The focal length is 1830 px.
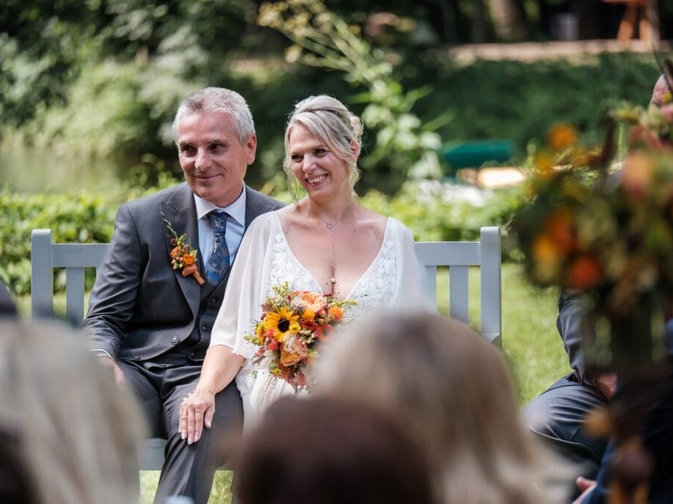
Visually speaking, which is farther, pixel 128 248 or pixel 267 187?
pixel 267 187

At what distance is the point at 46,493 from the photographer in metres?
2.96

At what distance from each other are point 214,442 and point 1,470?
13.4 feet

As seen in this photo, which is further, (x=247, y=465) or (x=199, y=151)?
(x=199, y=151)

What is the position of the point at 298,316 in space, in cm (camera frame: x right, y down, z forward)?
(-14, 23, 660)

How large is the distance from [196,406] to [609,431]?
358cm

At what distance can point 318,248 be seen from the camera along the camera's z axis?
25.5 ft

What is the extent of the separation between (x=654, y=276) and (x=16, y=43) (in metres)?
32.2

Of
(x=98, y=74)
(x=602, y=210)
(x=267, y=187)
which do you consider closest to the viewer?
(x=602, y=210)

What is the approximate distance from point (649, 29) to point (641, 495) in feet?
168

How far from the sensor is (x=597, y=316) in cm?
349

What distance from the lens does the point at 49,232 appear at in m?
8.21

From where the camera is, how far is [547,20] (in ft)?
229

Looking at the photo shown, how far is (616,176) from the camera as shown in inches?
139

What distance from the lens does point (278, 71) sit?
3970cm

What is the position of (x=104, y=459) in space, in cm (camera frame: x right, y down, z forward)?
(-39, 35, 309)

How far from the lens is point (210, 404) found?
709 cm

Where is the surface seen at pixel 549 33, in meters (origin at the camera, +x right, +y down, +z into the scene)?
(7.98, -8.17, 68.37)

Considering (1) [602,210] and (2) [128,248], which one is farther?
(2) [128,248]

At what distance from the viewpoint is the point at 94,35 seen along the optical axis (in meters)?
37.4

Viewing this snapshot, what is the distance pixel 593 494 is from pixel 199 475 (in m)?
2.87

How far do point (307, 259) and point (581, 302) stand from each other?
4256mm

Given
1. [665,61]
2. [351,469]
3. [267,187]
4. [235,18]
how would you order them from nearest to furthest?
[351,469] → [665,61] → [267,187] → [235,18]
